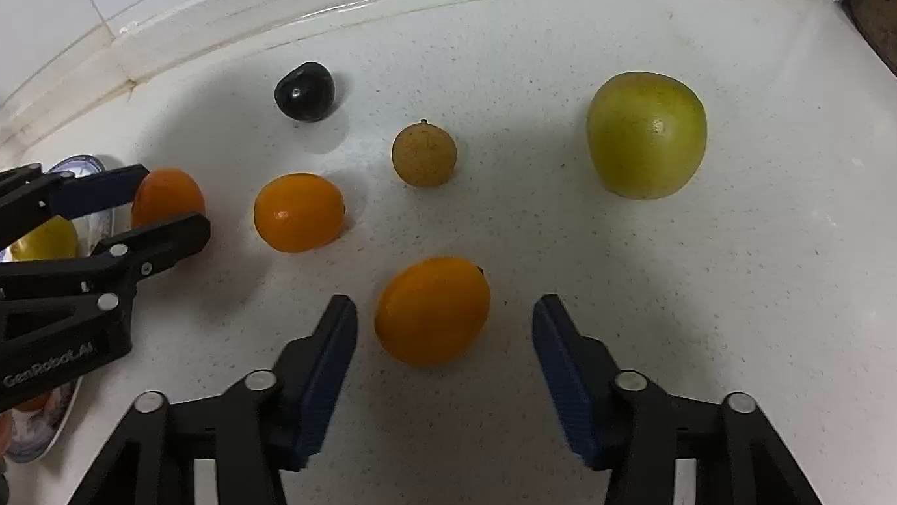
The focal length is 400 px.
open gripper how much for the small tan fruit at <422, 151>?
(A) 238 mm
(B) 113 mm
(C) 25 mm
(D) 53 mm
Answer:
(C) 25 mm
Quick one: depth of the yellow-green fruit at <646, 122>?
(A) 63 mm
(B) 232 mm
(C) 121 mm
(D) 33 mm
Answer:
(C) 121 mm
Estimate how far the small dark fruit at <306, 89> lies from the small tan fruit at <422, 151> in the physical scene.
(A) 38 mm
(B) 73 mm
(C) 20 mm
(D) 10 mm
Answer:
(B) 73 mm
